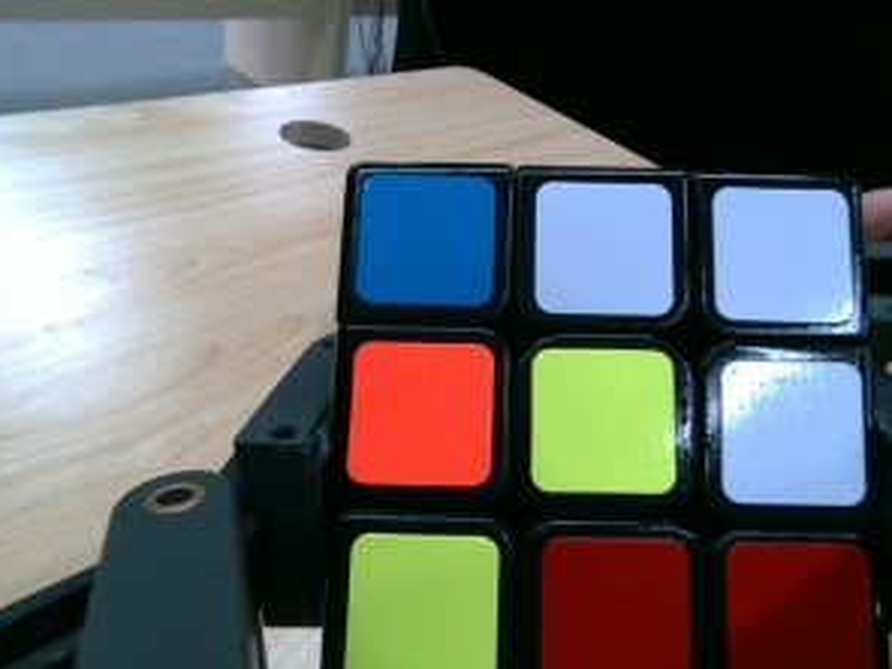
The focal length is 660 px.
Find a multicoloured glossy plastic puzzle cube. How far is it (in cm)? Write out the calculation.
Position in the image: (601, 486)
Opposite edges: (333, 433), (870, 446)
Size in the image = sqrt((870 - 333)^2 + (446 - 433)^2) = 537 px
Actual size: about 6.3 cm
Distance from the camera = focal length * actual size / size in the image = 660 * 6.3 / 537 = 7.7 cm
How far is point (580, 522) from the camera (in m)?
0.076
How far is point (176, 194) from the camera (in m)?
0.367
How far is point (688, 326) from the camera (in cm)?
7.9
